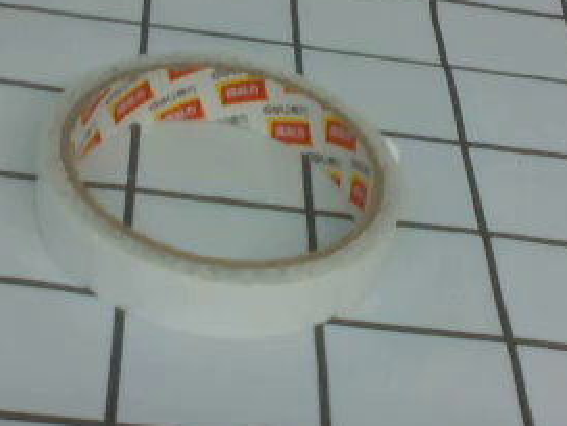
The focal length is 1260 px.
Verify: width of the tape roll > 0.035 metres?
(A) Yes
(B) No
A
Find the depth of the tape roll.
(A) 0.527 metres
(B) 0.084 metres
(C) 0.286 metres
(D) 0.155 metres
C
